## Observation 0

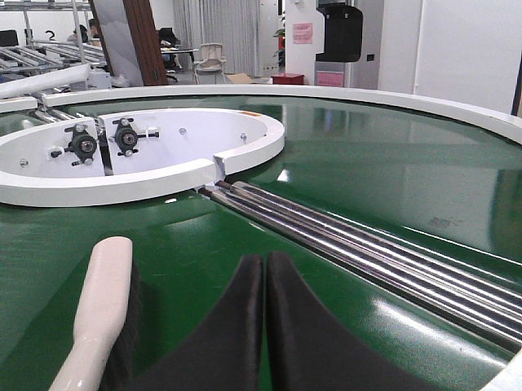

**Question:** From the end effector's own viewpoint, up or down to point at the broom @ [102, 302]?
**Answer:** down

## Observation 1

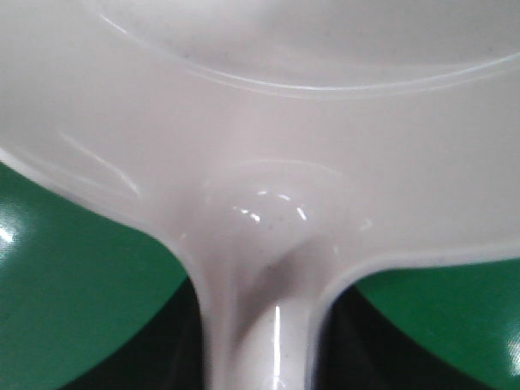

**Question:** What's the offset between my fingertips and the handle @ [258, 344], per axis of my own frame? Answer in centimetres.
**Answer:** 0.2 left, then 0.3 down, then 1.7 back

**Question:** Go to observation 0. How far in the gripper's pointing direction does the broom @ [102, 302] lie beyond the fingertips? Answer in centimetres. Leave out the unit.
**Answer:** 15.7

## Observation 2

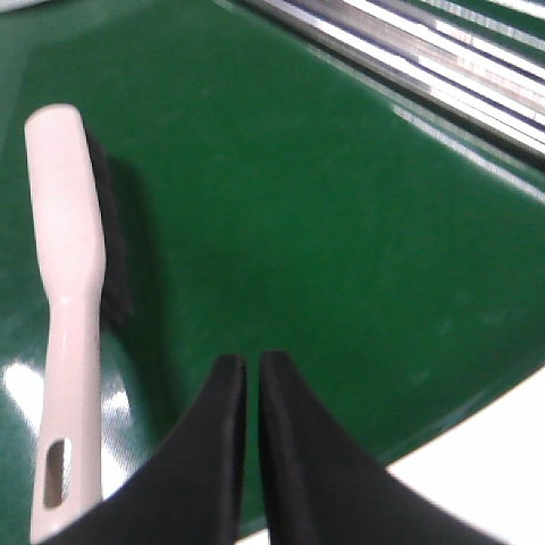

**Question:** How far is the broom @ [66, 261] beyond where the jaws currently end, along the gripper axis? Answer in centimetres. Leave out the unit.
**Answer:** 16.4

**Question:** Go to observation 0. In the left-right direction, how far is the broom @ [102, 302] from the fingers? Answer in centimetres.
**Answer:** 12.0 left

